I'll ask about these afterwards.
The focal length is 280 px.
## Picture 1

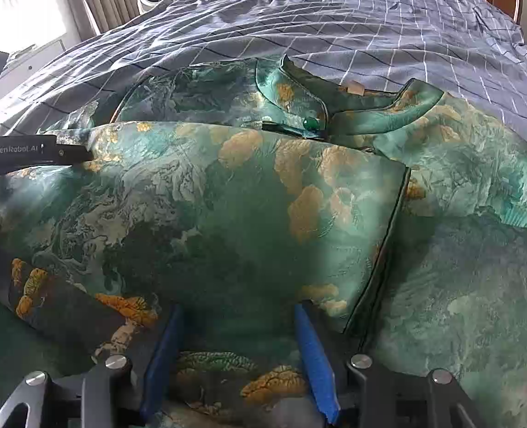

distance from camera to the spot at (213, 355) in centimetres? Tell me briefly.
About 10.4 cm.
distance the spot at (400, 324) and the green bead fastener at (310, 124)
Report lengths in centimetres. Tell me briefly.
~13.5 cm
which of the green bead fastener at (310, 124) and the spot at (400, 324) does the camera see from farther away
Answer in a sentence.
The green bead fastener at (310, 124) is deeper.
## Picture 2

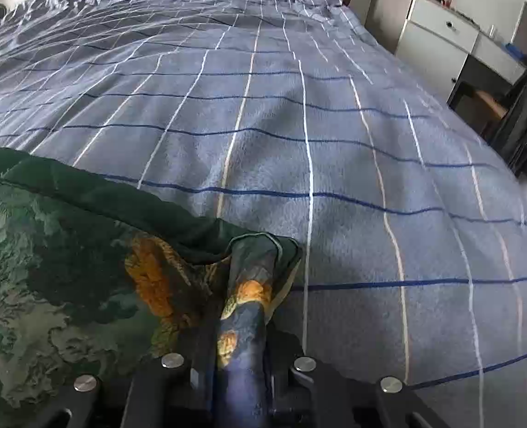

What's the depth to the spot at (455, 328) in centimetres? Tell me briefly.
Estimated at 11.7 cm.
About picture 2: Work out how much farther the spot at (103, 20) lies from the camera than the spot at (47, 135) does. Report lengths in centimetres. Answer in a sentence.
Depth difference is 32.6 cm.
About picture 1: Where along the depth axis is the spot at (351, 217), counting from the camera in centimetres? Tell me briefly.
Roughly 12.2 cm.
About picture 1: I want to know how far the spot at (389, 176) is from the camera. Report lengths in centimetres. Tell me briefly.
Depth: 12.5 cm.
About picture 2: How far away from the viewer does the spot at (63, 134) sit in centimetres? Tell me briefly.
About 17.0 cm from the camera.
